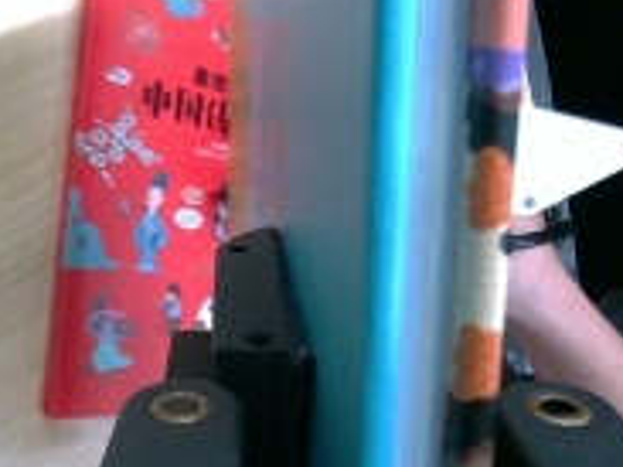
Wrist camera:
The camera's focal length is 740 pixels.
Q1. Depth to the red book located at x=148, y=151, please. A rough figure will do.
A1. 36 cm.

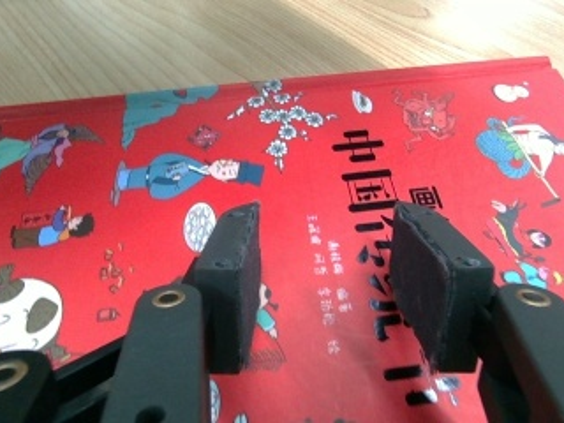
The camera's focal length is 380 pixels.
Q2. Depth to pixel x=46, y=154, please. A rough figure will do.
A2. 14 cm.

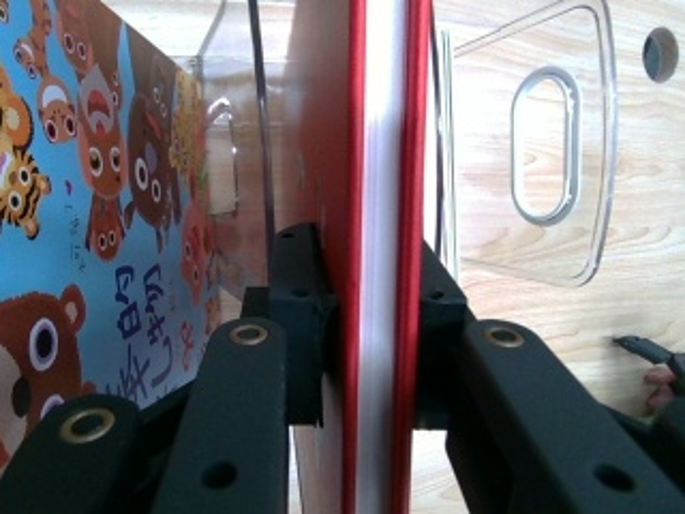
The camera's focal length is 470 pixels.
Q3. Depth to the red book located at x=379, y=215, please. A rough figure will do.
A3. 7 cm.

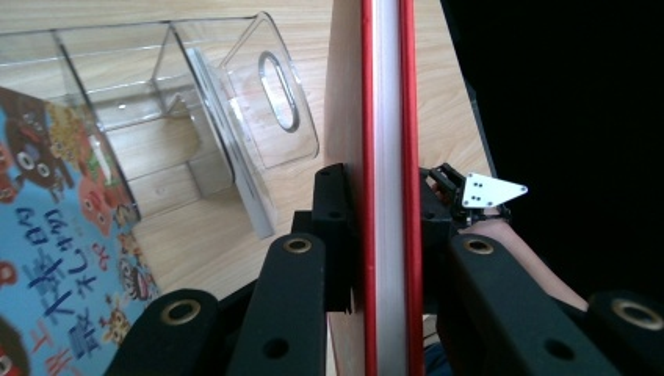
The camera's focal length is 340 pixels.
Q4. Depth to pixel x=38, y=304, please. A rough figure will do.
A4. 18 cm.

